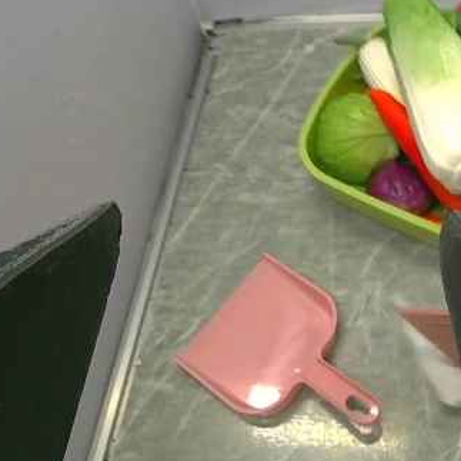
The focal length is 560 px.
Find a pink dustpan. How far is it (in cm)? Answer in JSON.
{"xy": [263, 348], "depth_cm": 56.1}
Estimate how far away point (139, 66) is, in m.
0.670
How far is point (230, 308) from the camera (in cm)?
59.1
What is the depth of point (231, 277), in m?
0.615
